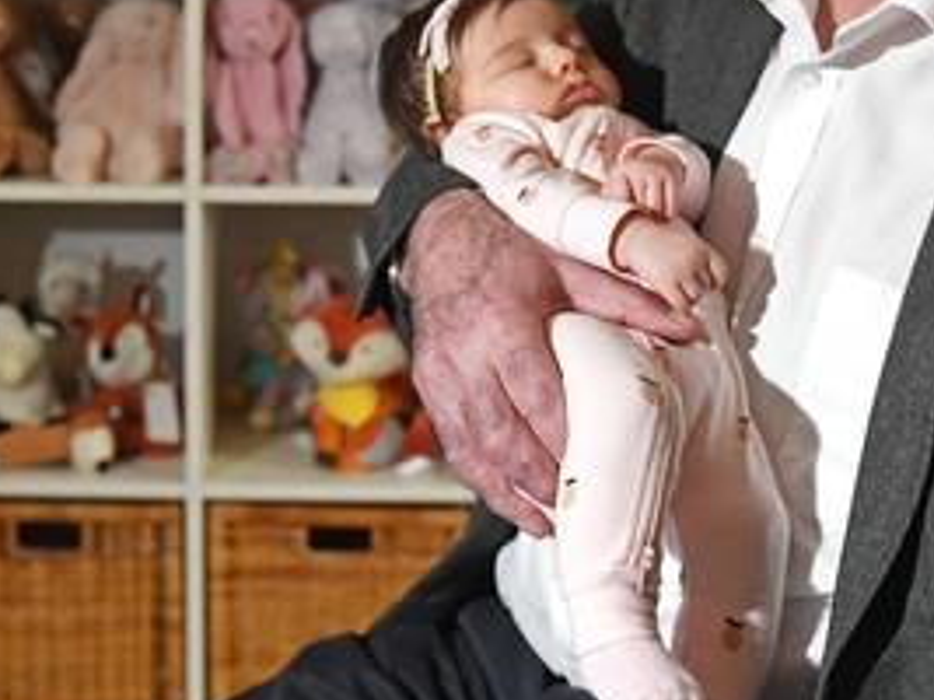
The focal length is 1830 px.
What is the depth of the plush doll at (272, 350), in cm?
273.4
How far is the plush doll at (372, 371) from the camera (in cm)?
251.8
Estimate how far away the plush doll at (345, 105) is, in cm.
254.5
